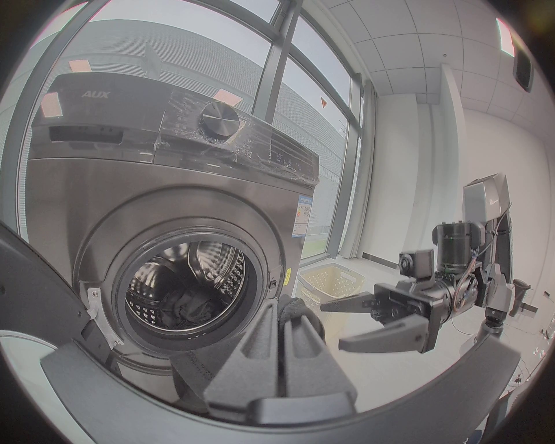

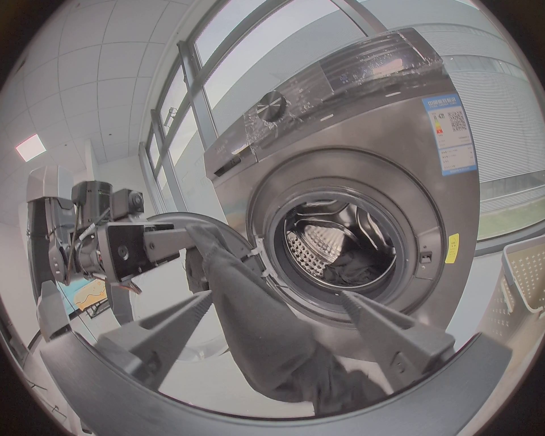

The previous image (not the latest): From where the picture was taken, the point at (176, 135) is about 6.1 inches away.
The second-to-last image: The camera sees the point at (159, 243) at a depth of 7.2 inches.
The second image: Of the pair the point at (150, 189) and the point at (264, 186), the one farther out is the point at (150, 189).
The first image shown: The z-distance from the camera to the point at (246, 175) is 9.9 inches.
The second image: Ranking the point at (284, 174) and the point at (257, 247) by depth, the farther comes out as the point at (257, 247).
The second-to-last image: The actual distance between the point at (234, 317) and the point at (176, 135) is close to 17.1 inches.
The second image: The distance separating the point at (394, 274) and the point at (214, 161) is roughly 19.9 inches.
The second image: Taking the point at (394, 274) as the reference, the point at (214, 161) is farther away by 6.5 inches.
